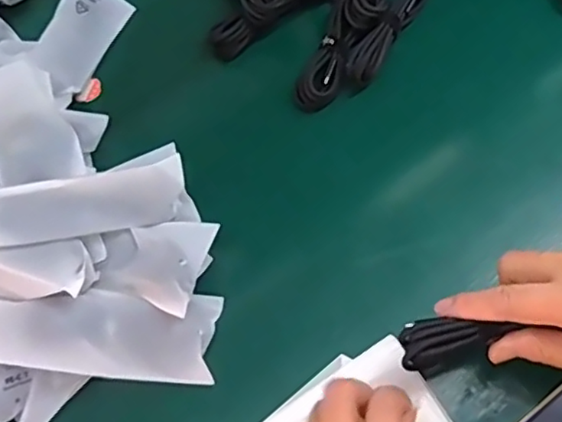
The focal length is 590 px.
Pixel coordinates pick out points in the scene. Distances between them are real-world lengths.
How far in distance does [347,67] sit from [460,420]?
0.906 feet

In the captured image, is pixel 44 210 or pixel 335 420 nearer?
pixel 335 420

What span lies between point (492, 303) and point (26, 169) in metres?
0.33

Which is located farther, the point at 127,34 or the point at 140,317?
the point at 127,34

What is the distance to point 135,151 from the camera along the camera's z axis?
0.52m

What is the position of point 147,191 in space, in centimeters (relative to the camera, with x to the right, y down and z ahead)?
(-8.9, -1.5, 41.6)

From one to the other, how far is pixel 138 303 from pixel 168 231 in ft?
0.17

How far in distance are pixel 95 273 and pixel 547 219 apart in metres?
0.32

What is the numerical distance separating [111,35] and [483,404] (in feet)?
1.39

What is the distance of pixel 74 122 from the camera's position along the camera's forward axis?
1.572 ft

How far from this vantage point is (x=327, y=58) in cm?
47.8

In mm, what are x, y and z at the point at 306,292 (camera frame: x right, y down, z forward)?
(20, 58, 440)

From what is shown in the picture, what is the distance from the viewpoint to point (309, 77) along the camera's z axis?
1.542ft

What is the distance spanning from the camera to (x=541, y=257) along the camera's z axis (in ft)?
1.08

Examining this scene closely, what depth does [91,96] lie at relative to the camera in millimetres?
525

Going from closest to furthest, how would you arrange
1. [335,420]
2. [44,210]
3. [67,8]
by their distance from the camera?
[335,420] → [44,210] → [67,8]

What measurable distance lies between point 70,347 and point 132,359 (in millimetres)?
39

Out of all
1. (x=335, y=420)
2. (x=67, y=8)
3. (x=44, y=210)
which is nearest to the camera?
(x=335, y=420)

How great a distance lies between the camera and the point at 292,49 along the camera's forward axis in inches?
20.92

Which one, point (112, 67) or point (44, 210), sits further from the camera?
point (112, 67)

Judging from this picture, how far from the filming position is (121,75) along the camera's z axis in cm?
53.2

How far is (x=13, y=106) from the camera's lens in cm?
44.2

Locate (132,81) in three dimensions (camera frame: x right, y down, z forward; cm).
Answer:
(-12.8, -11.4, 53.2)
